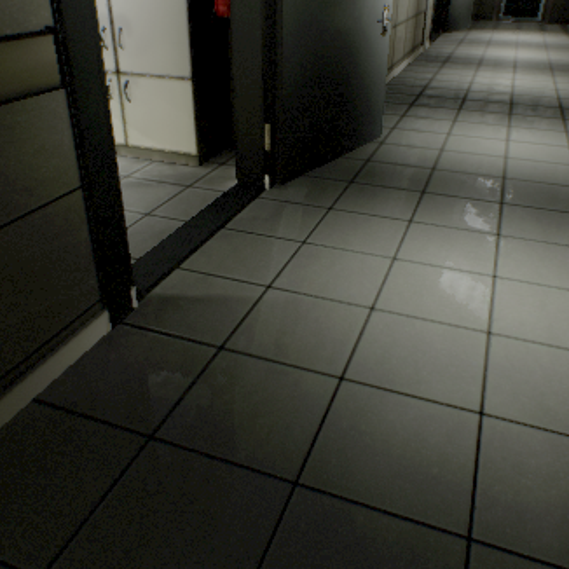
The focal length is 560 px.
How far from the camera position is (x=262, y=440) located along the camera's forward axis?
1.86m

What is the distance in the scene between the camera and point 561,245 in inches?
120

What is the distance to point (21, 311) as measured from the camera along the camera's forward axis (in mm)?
1898

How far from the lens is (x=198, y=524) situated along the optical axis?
1601 mm

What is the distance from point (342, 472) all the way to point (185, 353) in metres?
0.80

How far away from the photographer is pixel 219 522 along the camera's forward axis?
161cm

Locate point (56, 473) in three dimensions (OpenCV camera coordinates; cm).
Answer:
(-69, 56, 174)

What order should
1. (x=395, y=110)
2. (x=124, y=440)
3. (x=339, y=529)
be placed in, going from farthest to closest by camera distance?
(x=395, y=110) → (x=124, y=440) → (x=339, y=529)

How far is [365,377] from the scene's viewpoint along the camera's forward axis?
2.12 m

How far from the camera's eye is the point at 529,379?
6.94 ft

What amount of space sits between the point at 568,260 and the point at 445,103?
3.53 metres

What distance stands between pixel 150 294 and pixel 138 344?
1.25ft

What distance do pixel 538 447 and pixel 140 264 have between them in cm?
191

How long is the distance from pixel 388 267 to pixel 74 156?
158cm

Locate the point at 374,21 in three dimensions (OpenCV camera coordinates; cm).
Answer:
(67, -196, 401)

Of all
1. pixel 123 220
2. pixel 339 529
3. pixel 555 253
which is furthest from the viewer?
pixel 555 253

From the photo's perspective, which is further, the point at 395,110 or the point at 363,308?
the point at 395,110

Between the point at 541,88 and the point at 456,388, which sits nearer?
the point at 456,388

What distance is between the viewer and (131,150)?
4.25 m

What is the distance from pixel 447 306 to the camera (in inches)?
99.7

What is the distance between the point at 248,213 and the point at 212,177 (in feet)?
2.28

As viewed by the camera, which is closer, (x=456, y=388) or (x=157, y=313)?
(x=456, y=388)

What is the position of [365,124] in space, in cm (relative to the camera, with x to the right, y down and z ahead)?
(65, -130, 440)
